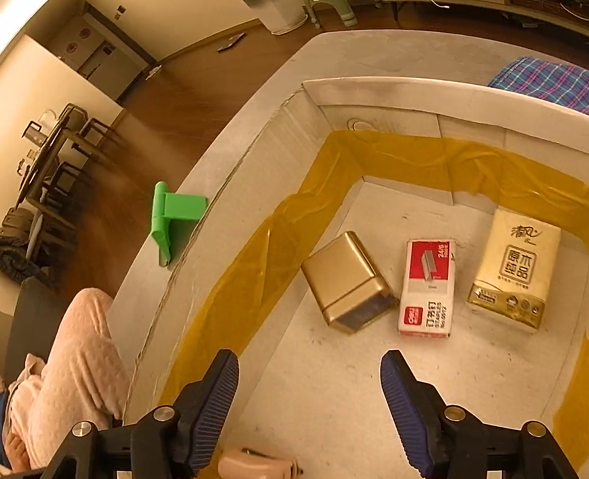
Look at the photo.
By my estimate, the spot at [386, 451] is 16.3 cm from the camera.
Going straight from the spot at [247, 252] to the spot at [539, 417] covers 23.4 cm.
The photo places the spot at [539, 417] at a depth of 11.8 cm.
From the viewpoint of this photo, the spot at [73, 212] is 285.9 cm away.
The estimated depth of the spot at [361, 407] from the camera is 18.8 cm.
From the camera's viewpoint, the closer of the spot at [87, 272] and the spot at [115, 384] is the spot at [115, 384].
